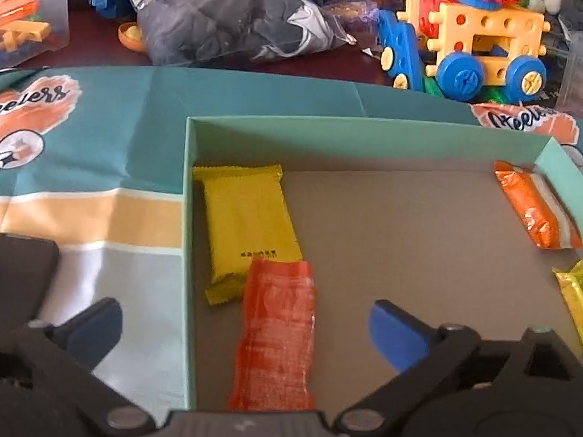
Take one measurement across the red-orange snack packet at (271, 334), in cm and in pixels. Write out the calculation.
Real size ≈ 4.2 cm
Endpoints: (242, 334), (314, 335)
Size in the image = √((314 - 242)² + (335 - 334)²) = 72 px
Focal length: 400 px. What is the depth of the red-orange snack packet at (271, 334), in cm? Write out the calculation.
Distance from the camera = focal length · real size / size in the image = 400 · 4.2 / 72 = 23.3 cm
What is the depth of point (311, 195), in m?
0.324
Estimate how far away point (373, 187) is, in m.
0.335
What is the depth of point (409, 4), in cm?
53.1
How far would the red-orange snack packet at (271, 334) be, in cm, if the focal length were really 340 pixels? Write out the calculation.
Distance from the camera = focal length · real size / size in the image = 340 · 4.2 / 72 = 19.8 cm
